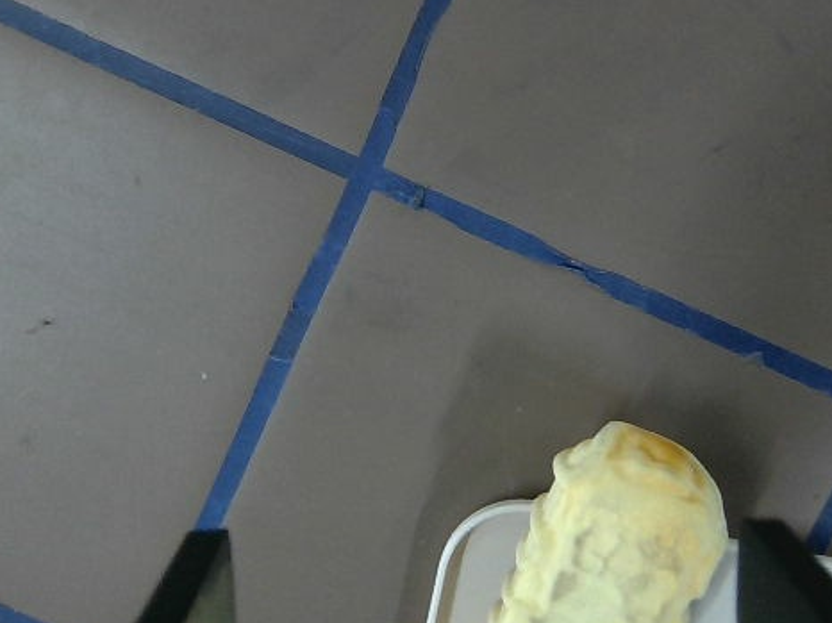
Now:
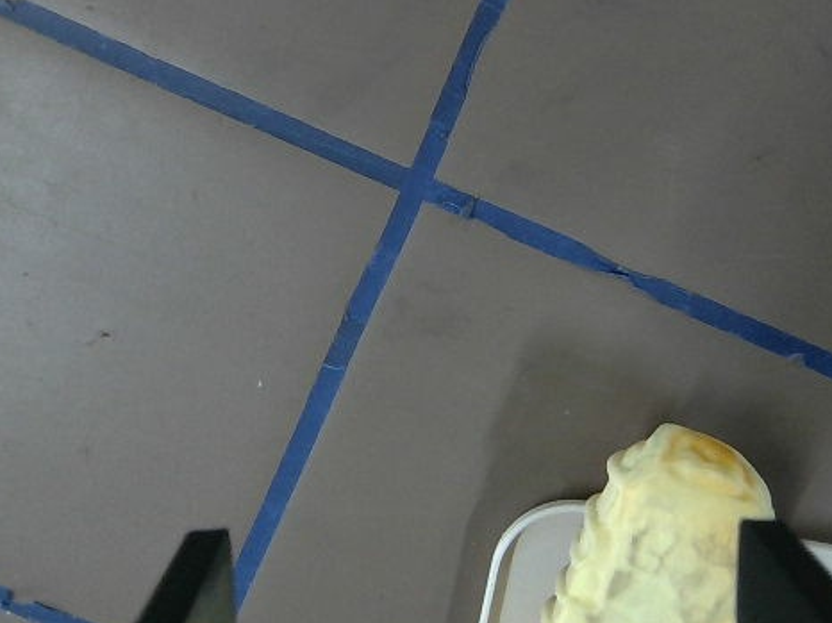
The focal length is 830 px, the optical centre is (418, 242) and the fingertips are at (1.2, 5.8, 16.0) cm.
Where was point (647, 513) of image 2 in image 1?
[591, 513]
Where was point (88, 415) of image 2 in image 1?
[29, 404]
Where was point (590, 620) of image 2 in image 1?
out of view
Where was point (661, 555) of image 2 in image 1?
[606, 557]
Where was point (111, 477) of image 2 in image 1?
[52, 469]
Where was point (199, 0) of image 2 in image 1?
out of view
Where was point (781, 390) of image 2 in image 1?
[738, 389]
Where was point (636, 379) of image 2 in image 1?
[589, 376]
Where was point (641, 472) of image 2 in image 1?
[586, 470]
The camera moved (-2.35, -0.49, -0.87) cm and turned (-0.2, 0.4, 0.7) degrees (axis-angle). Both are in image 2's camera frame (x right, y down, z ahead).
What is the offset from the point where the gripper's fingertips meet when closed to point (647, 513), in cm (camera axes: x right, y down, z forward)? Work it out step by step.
In image 1: (591, 513)
Lens distortion: small
Without the rotation = (591, 513) rotated by (0.2, -0.4, -0.7) degrees = (588, 507)
Shift in x = 588 - 647 = -59 px
Pixels from centre = 588 - 418 = 170 px
Depth = (focal length × move right - pixels from centre × move ahead) / shift = (830 × (-2.35) - 170 × (-0.87)) / (-59) = (-1950.5 - (-147.9)) / (-59) = -1802.6 / (-59) = 30.6 cm
Right of the camera = (x - centre x) × depth / focal length = (647 - 418) × 30.6 / 830 = 8.4 cm
Down from the camera = (y - centre y) × depth / focal length = (513 - 242) × 30.6 / 830 = 10.0 cm
Offset = (right, down, depth) - fingertips = (8.4, 10.0, 30.6) - (1.2, 5.8, 16.0) = (7.2, 4.2, 14.6) cm
Between the fingers? no
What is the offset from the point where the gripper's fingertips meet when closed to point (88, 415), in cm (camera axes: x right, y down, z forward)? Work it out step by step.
In image 1: (29, 404)
Lens distortion: small
Without the rotation = (29, 404) rotated by (0.2, -0.4, -0.7) degrees = (24, 406)
Shift in x = 24 - 88 = -64 px
Pixels from centre = 24 - 418 = -394 px
Depth = (focal length × move right - pixels from centre × move ahead) / shift = (830 × (-2.35) - (-394) × (-0.87)) / (-64) = (-1950.5 - 342.78) / (-64) = -2293.28 / (-64) = 35.8 cm
Right of the camera = (x - centre x) × depth / focal length = (88 - 418) × 35.8 / 830 = -14.2 cm
Down from the camera = (y - centre y) × depth / focal length = (415 - 242) × 35.8 / 830 = 7.5 cm
Offset = (right, down, depth) - fingertips = (-14.2, 7.5, 35.8) - (1.2, 5.8, 16.0) = (-15.4, 1.7, 19.8) cm
Between the fingers? no
